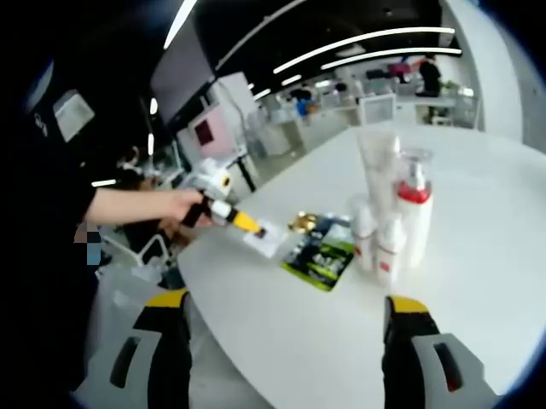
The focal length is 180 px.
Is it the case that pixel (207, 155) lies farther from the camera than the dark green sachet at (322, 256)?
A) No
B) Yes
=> B
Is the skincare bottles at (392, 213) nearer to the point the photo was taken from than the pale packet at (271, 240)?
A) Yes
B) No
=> A
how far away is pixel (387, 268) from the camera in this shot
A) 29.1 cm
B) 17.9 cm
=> B
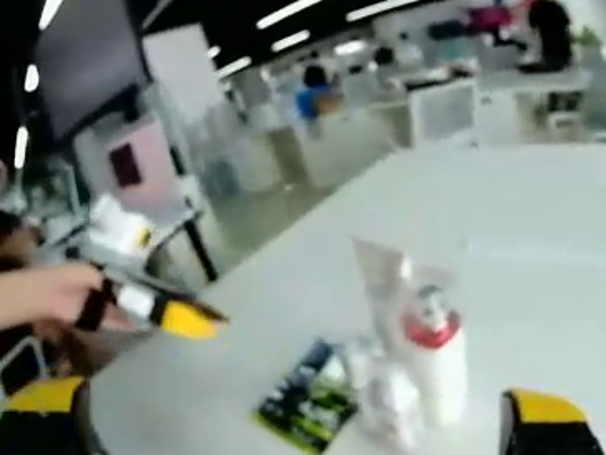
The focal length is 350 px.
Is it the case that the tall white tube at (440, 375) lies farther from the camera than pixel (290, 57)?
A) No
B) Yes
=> A
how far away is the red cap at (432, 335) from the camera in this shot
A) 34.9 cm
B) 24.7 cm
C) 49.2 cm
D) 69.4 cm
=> B
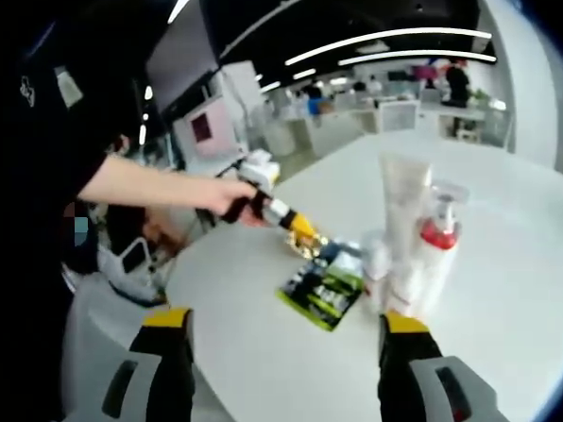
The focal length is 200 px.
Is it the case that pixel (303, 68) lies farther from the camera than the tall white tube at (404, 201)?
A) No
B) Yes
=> B
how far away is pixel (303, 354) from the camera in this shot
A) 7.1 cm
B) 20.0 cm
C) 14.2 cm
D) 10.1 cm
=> B
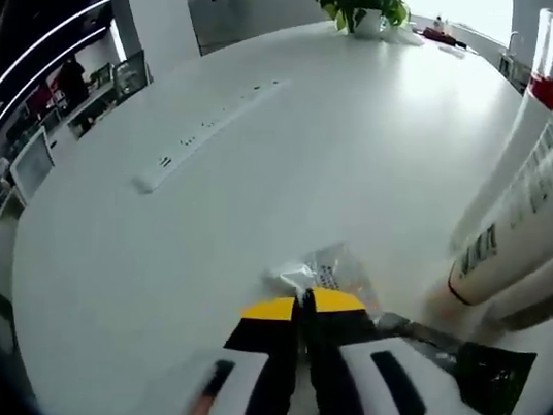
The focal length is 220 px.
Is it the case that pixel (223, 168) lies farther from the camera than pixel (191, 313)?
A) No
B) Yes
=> B
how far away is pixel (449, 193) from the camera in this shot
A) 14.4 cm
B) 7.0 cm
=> A
